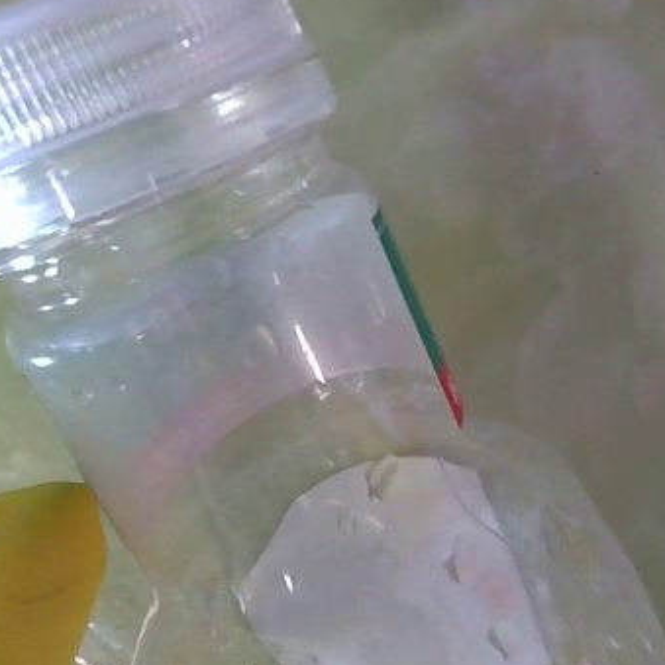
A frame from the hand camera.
What's the sideways direction that gets the gripper clear of the close bottle at pixel (106,148)? -> right
Is the end effector's horizontal position to the right of the white cap at pixel (181,51)? -> yes
